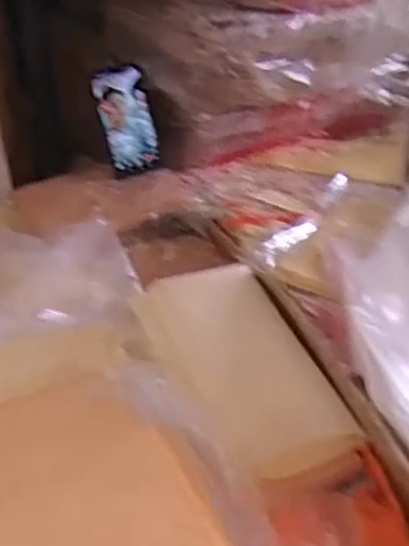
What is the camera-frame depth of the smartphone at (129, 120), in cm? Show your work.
Edges: (113, 67), (140, 173)
True size parallel to the image plane ≈ 15.8 cm
Size in pixels = sqrt((140 - 113)^2 + (173 - 67)^2) = 109 px
Focal length ≈ 680 px
Depth = focal length * true size / size in pixels = 680 * 15.8 / 109 = 98.6 cm
